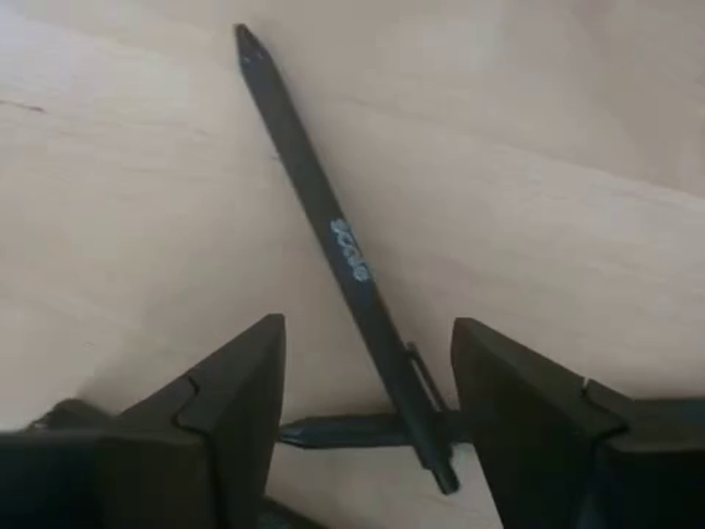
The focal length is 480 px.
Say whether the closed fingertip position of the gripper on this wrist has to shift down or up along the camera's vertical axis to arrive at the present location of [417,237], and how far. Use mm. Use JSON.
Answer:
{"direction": "up", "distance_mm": 26}

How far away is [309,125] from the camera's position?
0.139 meters

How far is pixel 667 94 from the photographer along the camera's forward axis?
127 mm

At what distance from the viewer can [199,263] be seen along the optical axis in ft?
0.487

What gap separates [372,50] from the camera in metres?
0.134

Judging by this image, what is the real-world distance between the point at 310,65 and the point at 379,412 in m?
0.106

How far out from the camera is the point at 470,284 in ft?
0.457

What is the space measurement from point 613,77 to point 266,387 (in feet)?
0.391

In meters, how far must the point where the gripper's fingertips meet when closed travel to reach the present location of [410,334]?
0.036

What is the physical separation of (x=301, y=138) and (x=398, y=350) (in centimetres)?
6.5

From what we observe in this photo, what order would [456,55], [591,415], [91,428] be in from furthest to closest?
[91,428] → [456,55] → [591,415]

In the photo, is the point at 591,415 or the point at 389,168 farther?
the point at 389,168

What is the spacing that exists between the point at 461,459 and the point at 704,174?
0.103 m

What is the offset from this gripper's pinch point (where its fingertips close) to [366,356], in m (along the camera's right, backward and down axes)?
(-0.001, -0.036, 0.010)

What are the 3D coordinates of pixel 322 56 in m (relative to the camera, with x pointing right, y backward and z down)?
(-0.009, -0.136, -0.060)

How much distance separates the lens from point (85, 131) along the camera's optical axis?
0.146 metres

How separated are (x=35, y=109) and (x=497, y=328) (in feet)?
0.522

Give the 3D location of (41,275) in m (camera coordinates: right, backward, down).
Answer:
(-0.105, -0.155, 0.004)

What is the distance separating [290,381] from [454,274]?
0.061 meters

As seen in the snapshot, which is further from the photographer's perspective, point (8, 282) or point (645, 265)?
point (8, 282)

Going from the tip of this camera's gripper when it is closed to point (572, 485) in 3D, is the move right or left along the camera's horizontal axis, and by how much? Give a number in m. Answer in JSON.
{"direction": "right", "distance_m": 0.024}

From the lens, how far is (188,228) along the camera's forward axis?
0.483ft

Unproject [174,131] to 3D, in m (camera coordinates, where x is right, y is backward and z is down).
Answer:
(-0.055, -0.144, -0.041)

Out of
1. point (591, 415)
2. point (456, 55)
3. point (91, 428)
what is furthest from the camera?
point (91, 428)

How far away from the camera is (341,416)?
149 millimetres

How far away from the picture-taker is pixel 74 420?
0.154 m

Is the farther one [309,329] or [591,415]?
[309,329]
